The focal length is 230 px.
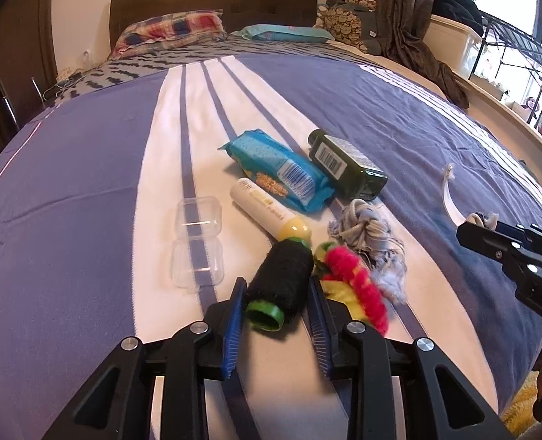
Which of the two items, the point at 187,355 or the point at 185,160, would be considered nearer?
the point at 187,355

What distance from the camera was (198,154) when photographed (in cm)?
22.0

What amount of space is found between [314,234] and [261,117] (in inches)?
7.38

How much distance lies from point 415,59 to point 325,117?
116.0cm

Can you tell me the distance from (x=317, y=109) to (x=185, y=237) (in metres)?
0.259

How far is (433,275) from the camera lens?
0.132 m

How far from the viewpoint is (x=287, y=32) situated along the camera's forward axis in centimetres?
103.4

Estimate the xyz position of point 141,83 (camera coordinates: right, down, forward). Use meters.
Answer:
(-0.325, -0.340, 0.443)

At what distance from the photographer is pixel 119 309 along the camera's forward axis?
0.114 metres

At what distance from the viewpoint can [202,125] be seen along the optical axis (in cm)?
26.5

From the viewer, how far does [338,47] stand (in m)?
1.095

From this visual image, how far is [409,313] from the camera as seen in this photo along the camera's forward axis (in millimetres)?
115

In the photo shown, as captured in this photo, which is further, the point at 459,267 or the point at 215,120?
the point at 215,120

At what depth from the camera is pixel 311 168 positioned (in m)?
0.178

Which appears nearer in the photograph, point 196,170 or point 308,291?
point 308,291

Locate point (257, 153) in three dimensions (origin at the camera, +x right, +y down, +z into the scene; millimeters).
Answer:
(-10, -51, 172)

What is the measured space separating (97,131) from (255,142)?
286 millimetres

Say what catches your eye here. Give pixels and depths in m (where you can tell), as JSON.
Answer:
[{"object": "dark green rectangular bottle", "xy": [346, 163], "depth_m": 0.167}, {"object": "yellow cap", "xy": [295, 229], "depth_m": 0.143}, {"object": "clear plastic hinged box", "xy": [198, 239]}, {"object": "blue snack wrapper", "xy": [278, 167], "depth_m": 0.172}, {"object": "green plastic core", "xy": [259, 310], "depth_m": 0.099}]
